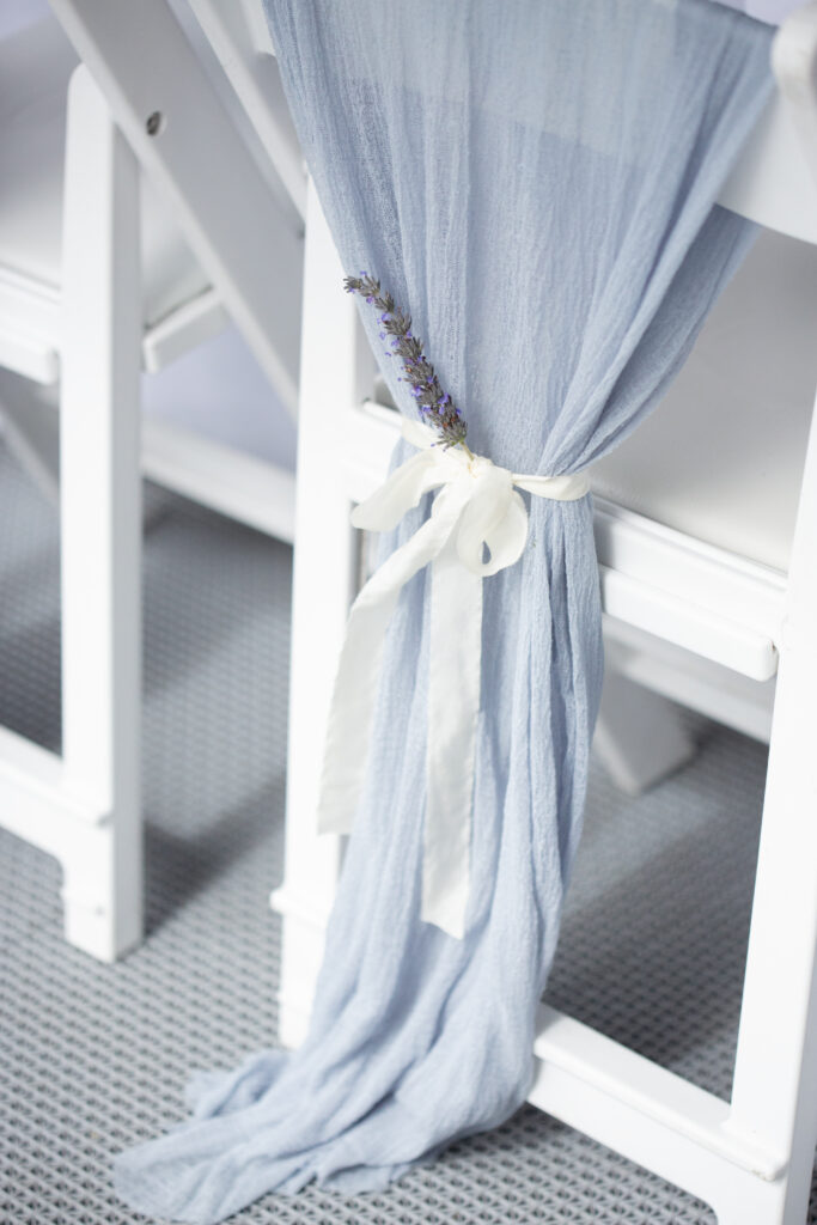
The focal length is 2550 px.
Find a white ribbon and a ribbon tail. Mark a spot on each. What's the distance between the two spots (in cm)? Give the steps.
White ribbon: pixel (455, 643), depth ≈ 131.5 cm
Ribbon tail: pixel (450, 738), depth ≈ 132.9 cm
Offset in the image plane ≈ 5.1 cm
Depth offset = 132.9 − 131.5 = 1.4 cm
Straight-line distance = √(offset in the image plane² + depth offset²) = √(5.1² + 1.4²) = 5.3 cm
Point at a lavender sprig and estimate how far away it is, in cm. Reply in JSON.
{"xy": [412, 363], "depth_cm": 125.7}
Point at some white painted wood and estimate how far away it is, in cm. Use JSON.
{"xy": [103, 525], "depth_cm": 149.0}
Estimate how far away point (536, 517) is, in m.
1.273
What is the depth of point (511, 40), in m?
1.147
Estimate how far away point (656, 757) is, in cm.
178.2
